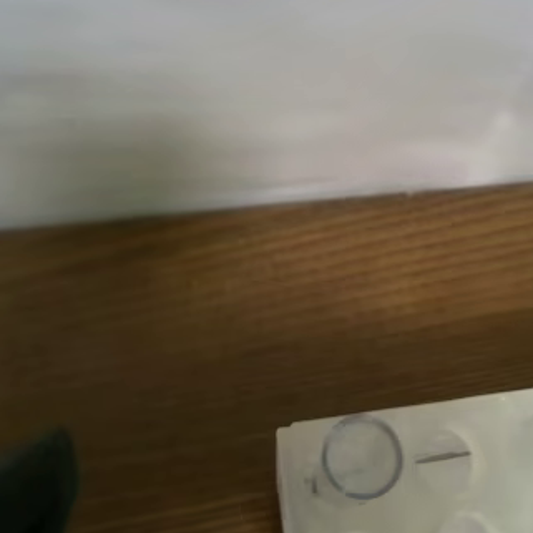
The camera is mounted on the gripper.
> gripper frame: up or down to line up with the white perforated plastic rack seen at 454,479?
down
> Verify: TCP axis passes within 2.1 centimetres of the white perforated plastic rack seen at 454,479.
nope
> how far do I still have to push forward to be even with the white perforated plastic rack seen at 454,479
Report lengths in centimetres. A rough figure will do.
4 centimetres
